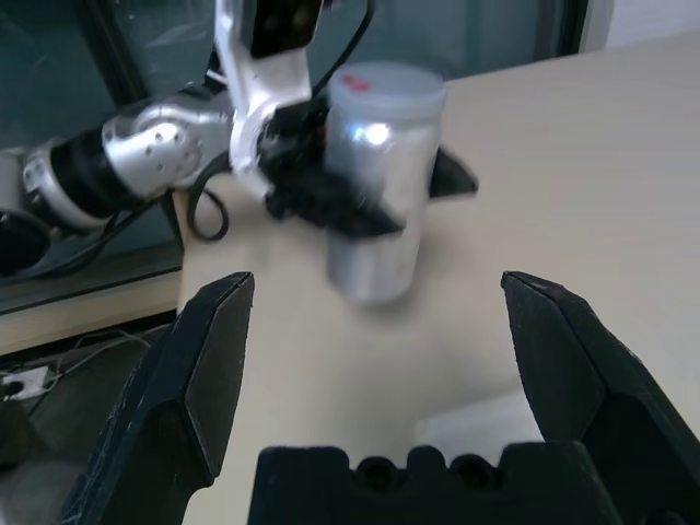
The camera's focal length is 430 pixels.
1. Which one is less deep in the scene, the spot at pixel column 146, row 304 or the spot at pixel column 673, row 284? Tell me briefly.
The spot at pixel column 673, row 284 sits closer.
2. Please tell me the depth of the spot at pixel column 282, row 102 as seen from the camera. (in mm) Tell me briefly.
I'd say 273 millimeters.
3. distance camera the spot at pixel column 395, row 341
(in mm) Tell me briefly.
310 millimeters.
4. Distance of the spot at pixel column 48, row 306 from the lens? (in mm) Tell me briefly.
The camera is 1517 millimeters from the spot at pixel column 48, row 306.
5. I want to know how far the spot at pixel column 340, row 434 is from the camera. (in mm) Tell me briefly.
256 millimeters, roughly.
6. Is the spot at pixel column 100, row 273 nearer than 2000 millimeters to the camera or not? Answer yes or no.
yes
